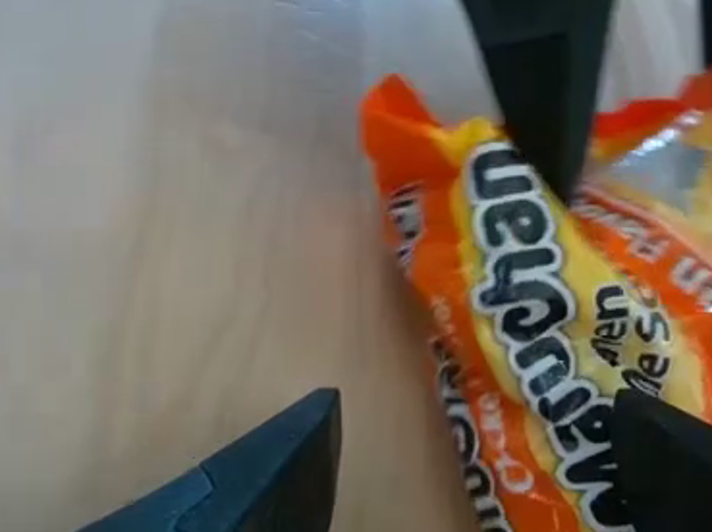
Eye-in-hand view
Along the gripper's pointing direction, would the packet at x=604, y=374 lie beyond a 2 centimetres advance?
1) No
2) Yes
1
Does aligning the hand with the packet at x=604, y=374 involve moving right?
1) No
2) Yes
2
